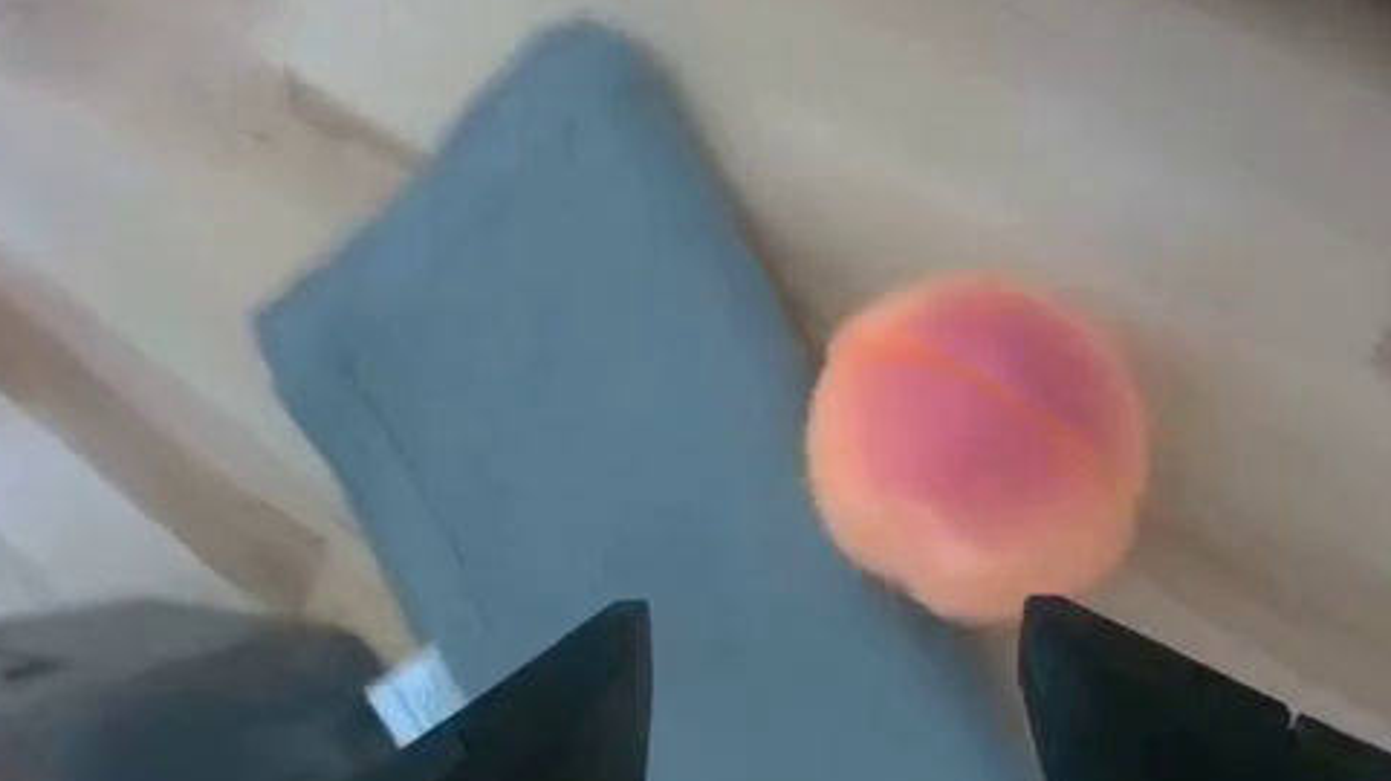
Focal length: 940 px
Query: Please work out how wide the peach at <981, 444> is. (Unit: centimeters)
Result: To fit around the peach at <981, 444>, the fingers should spread 5.0cm.
